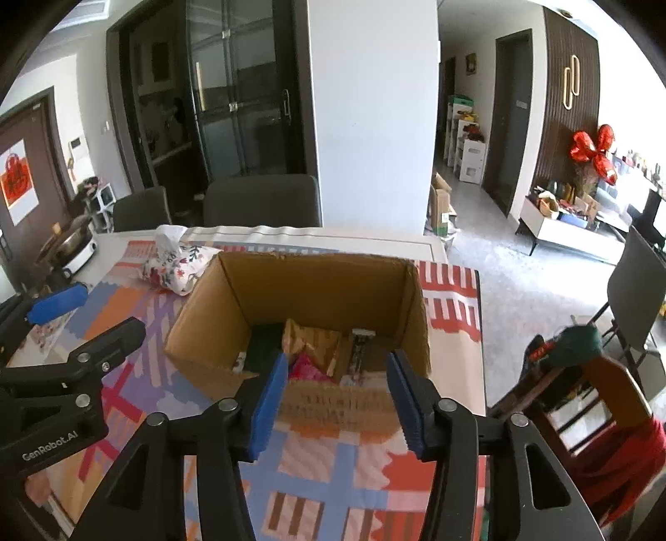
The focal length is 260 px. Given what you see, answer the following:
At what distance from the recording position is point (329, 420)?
0.765ft

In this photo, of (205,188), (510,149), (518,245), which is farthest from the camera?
(510,149)

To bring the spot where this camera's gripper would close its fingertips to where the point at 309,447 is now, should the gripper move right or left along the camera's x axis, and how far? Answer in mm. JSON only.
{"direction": "left", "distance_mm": 33}

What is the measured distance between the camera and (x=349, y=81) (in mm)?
901

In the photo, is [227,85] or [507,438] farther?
[227,85]

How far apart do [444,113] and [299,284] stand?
4593mm

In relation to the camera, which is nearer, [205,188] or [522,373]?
[522,373]

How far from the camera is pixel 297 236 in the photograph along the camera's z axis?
1.946ft

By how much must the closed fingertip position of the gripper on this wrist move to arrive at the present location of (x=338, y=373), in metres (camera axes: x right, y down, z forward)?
(0.001, 0.073, 0.182)

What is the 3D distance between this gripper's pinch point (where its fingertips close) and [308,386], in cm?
5.5

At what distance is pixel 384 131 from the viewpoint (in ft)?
3.458

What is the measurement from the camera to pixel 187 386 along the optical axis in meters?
0.312

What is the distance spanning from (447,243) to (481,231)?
79.6cm

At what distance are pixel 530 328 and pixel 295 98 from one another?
1841 millimetres

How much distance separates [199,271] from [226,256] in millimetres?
243

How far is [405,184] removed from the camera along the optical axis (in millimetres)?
1223

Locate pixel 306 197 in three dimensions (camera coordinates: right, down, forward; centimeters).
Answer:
(-7.7, -23.0, 63.4)

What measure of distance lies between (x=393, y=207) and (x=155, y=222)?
115.7cm

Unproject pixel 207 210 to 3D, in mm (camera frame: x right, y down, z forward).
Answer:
(-389, -230, 681)

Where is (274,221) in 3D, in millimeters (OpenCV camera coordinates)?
(-167, -177, 663)

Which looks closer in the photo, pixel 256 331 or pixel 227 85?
pixel 256 331

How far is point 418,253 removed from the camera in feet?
1.738

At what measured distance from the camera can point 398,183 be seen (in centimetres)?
123.2

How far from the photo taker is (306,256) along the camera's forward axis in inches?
10.86

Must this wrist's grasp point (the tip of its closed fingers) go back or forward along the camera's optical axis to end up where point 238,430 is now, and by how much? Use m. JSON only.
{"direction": "back", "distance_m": 0.063}

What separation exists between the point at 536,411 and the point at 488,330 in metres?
0.997

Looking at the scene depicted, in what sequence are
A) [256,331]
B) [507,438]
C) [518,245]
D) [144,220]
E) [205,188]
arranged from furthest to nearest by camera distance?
1. [518,245]
2. [205,188]
3. [144,220]
4. [256,331]
5. [507,438]
